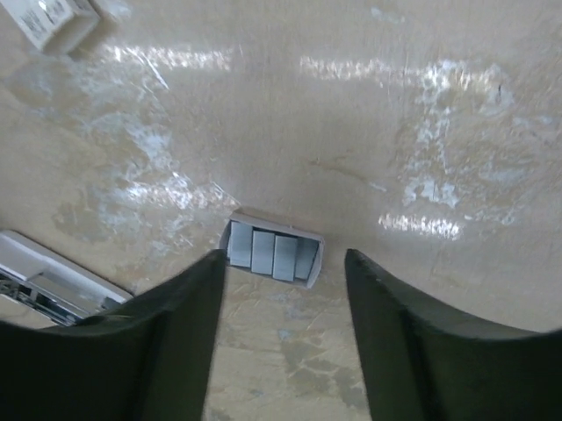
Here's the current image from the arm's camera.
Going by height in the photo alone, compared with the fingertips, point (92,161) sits higher.
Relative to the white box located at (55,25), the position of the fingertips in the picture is lower.
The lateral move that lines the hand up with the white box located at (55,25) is 11.5 cm left.
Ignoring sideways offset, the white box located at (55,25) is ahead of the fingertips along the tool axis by 10.0 cm.
